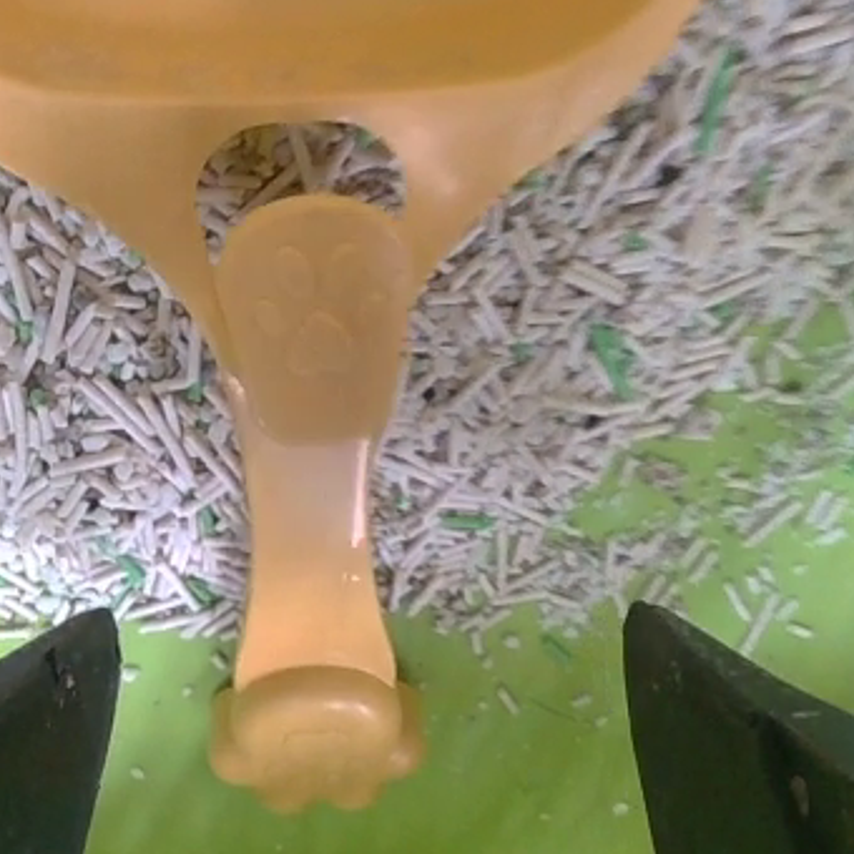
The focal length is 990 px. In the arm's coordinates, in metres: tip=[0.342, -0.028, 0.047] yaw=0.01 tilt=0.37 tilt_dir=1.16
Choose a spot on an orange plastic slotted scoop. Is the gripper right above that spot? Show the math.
Orange plastic slotted scoop: pixel (101, 74)
Spot straight below the gripper: (355, 593)
Error right in the image ≈ -0.027 m
Error up in the image ≈ 0.079 m
Image right, in the arm's axes = (cos(yaw), sin(yaw)) = (cos(0.01), sin(0.01)) = (1.000, 0.010)
Image up, in the arm's axes = (-sin(yaw), cos(yaw)) = (-0.010, 1.000)
Move = error right * image right + error up * image up = -0.027 * (1.000, 0.010) + 0.079 * (-0.010, 1.000) = (-0.028, 0.079) m
New position = tip + move = (0.342, -0.028) + (-0.028, 0.079) = (0.314, 0.051) m
Length of the move = sqrt((-0.028)^2 + 0.079^2) = 0.084 m
Lined up (within 0.02 m)? 0.084 >= 0.02, so no
